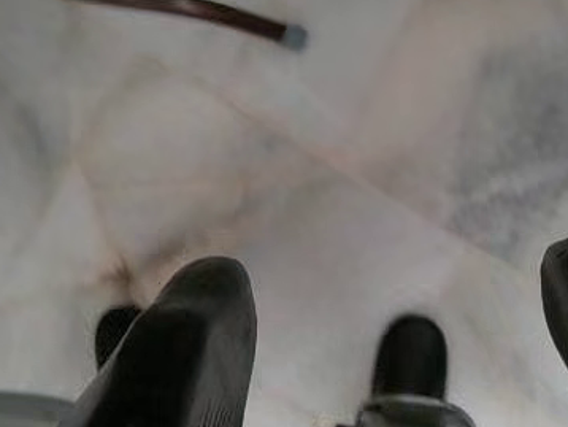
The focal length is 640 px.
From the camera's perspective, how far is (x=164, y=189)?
0.717 meters

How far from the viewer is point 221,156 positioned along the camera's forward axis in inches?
27.85

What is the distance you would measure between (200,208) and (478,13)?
0.364 m

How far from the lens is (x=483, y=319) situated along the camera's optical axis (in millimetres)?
627

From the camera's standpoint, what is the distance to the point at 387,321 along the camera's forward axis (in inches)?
25.52

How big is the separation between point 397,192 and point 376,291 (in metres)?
0.104

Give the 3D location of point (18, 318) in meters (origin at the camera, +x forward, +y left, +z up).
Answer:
(0.745, 0.296, -0.117)

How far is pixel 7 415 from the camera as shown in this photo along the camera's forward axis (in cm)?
41.8

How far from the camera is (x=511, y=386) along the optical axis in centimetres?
61.5

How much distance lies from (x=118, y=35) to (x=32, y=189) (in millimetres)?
203

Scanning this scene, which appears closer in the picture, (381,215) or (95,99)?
(381,215)

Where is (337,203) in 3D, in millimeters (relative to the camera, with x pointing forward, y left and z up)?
(673, -57, 10)

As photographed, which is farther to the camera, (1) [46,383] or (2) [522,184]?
(1) [46,383]

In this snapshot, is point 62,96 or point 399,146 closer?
point 399,146

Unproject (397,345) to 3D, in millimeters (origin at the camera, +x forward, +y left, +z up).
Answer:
(634, -114, -132)

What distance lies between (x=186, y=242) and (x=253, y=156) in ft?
0.385

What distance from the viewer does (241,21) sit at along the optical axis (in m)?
0.649

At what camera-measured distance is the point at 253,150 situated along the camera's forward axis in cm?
70.0

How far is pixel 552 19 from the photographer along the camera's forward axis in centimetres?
64.4

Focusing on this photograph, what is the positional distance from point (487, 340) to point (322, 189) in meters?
0.228
